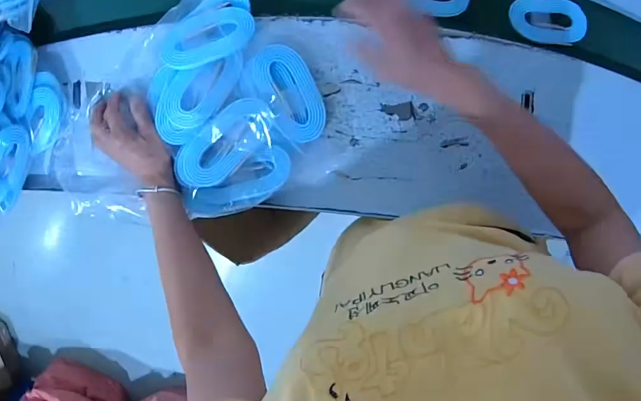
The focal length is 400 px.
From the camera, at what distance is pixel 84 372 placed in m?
1.684

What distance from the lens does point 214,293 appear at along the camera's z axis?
1.327 ft

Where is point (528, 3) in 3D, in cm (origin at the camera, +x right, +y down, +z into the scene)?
(27.8, -25.8, 41.5)

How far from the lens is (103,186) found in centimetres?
47.6

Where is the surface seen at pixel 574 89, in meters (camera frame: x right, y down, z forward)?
(0.324, -0.146, 0.409)

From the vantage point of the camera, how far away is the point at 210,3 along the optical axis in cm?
41.6

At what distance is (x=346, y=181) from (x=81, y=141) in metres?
0.381

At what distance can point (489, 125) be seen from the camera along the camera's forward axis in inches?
13.74

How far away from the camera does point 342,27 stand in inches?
17.27

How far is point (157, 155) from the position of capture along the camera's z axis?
45.1cm

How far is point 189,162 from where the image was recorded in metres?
0.448

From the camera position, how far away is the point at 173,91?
1.428 ft

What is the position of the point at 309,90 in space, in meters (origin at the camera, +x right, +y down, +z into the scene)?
(-0.011, -0.127, 0.446)
